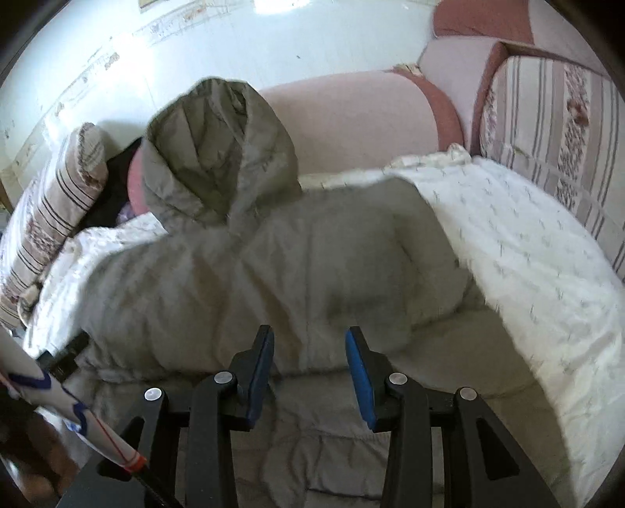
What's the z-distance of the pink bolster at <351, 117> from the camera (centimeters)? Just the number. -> 40
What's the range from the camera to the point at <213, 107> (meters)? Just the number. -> 0.34
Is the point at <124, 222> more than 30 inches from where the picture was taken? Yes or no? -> No.
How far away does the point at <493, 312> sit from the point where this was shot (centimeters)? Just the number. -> 17
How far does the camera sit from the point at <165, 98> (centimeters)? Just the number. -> 51
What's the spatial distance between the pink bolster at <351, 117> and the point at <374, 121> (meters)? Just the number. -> 0.05
